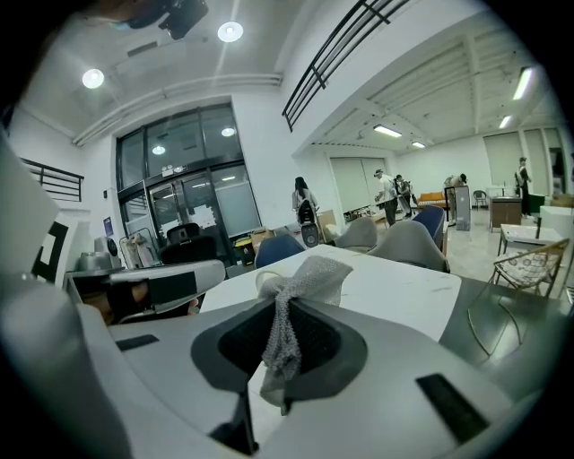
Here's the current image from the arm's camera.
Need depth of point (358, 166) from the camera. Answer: 3.92 metres
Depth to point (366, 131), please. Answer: 2.44 metres
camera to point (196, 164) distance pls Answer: 2.65 metres
